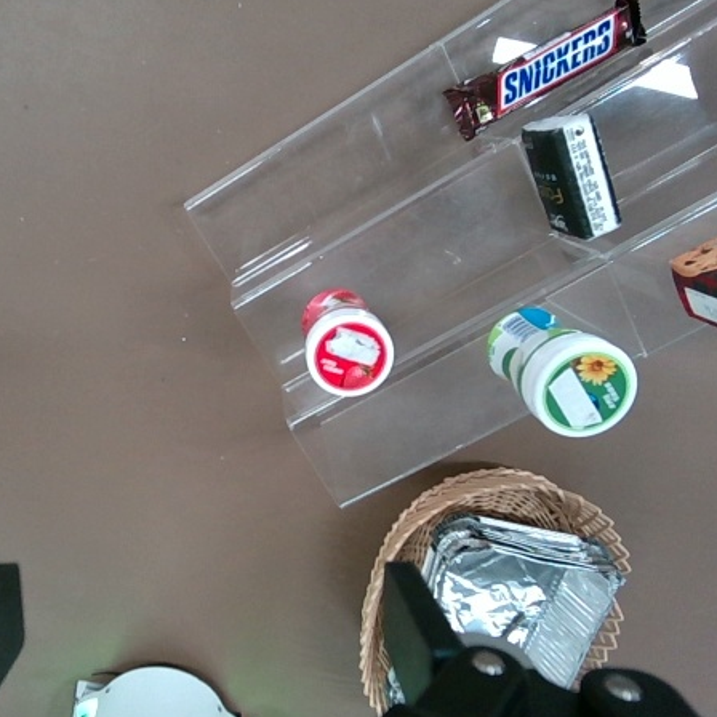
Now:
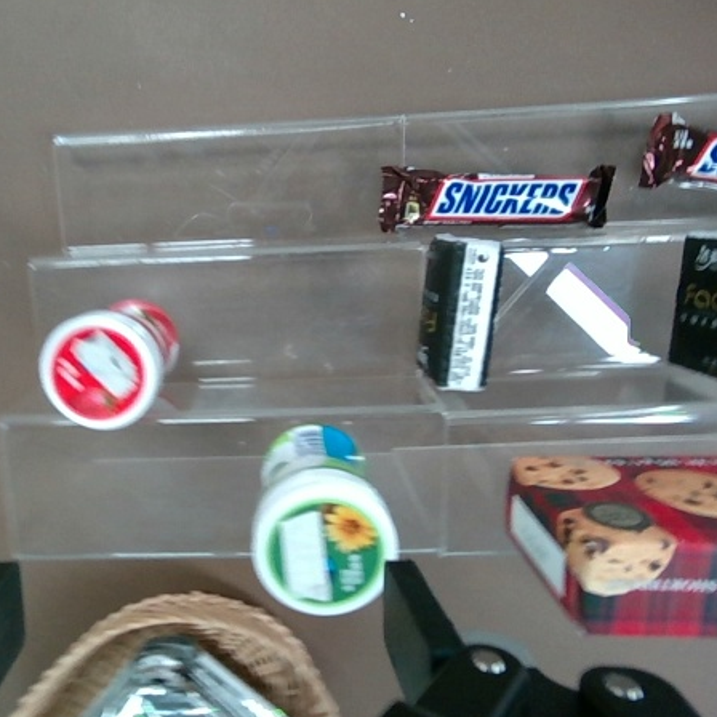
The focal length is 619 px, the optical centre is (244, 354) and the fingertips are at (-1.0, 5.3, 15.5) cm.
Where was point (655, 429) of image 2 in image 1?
out of view
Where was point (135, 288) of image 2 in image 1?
[316, 283]
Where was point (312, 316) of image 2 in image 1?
[455, 235]
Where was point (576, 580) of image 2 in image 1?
out of view
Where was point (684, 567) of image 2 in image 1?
out of view
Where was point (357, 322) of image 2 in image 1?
[490, 221]
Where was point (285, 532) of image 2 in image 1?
[554, 391]
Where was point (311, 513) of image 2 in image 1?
[565, 371]
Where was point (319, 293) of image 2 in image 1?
[452, 216]
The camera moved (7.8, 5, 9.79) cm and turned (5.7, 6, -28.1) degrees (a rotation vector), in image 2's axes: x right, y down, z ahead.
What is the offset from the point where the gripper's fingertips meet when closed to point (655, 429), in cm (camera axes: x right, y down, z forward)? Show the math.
In image 1: out of view, so can't triangulate
Depth ≈ 29.9 cm
Right of the camera ≈ 20.1 cm
Down from the camera ≈ 3.7 cm
Offset = (right, down, depth) − fingertips = (20.1, 3.7, 29.9) − (-1.0, 5.3, 15.5) = (21.1, -1.6, 14.4) cm
Between the fingers? no
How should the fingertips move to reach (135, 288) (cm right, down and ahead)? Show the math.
In image 1: (316, 283)
Lens distortion: small
Without the rotation = (316, 283) rotated by (-5.7, -6, 28.1) degrees = (263, 369)
Parallax in x = 263 − 135 = 128 px
Pixels from centre = 263 − 244 = 19 px
Depth = (focal length × move right − pixels from centre × move ahead) / parallax = (619 × 7.8 − 19 × 9.79) / 128 = (4828.2 − 186.01) / 128 = 4642.19 / 128 = 36.3 cm
Right of the camera = (x − centre x) × depth / focal length = (135 − 244) × 36.3 / 619 = -6.4 cm
Down from the camera = (y − centre y) × depth / focal length = (288 − 354) × 36.3 / 619 = -3.9 cm
Offset = (right, down, depth) − fingertips = (-6.4, -3.9, 36.3) − (-1.0, 5.3, 15.5) = (-5.4, -9.2, 20.8) cm
Between the fingers? no
